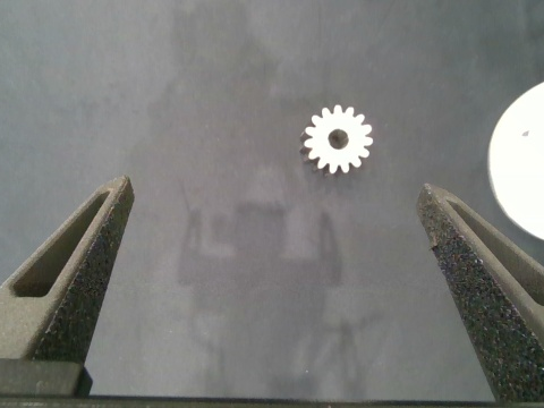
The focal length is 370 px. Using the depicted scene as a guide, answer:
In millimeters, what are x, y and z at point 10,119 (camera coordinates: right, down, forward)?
(-219, -71, 290)

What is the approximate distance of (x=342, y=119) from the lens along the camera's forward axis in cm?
27.5

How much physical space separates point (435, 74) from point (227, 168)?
0.189 meters

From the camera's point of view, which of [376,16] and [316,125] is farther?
[376,16]

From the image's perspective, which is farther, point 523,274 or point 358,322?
point 358,322

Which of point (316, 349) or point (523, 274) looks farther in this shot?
point (316, 349)

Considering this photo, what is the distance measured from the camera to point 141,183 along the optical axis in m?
0.298

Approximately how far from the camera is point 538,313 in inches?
3.13

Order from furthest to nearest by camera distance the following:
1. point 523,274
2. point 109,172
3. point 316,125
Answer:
point 109,172
point 316,125
point 523,274

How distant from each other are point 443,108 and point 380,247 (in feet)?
0.415

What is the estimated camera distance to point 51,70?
0.955 feet

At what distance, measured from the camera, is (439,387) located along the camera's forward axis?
0.318 meters

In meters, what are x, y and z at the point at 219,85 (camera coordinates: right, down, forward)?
(-0.044, -0.098, 0.301)

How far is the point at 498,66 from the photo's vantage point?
1.035ft

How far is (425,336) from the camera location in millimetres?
316

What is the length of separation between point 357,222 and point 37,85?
289 mm

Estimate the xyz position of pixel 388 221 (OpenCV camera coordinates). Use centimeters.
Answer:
(9.5, 1.5, 31.2)

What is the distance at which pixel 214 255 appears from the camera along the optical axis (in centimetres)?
30.4

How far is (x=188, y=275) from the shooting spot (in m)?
0.303

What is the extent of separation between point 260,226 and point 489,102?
215 mm

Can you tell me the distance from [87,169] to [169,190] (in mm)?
71

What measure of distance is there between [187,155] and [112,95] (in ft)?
0.262

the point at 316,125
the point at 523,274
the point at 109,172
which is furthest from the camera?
the point at 109,172
